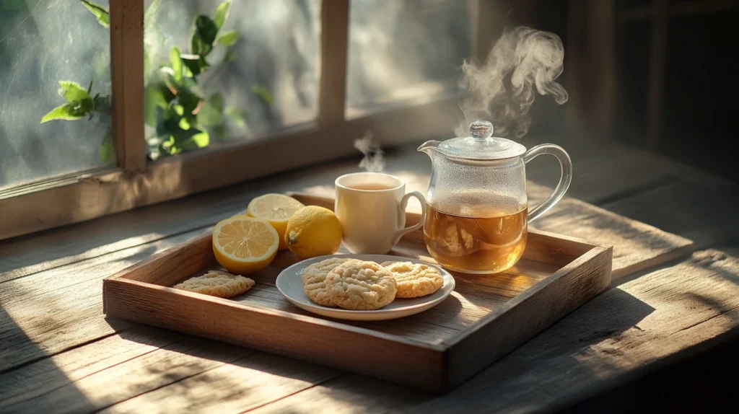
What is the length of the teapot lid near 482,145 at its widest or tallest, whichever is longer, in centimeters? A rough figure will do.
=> approximately 8 cm
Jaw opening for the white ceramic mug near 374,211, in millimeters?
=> approximately 85 mm
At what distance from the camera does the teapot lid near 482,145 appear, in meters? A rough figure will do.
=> approximately 1.20 m
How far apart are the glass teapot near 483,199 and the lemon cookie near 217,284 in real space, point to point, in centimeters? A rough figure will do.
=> approximately 26 cm
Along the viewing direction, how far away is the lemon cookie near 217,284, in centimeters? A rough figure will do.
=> approximately 117 cm
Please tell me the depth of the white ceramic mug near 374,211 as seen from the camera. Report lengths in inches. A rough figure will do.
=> approximately 49 in
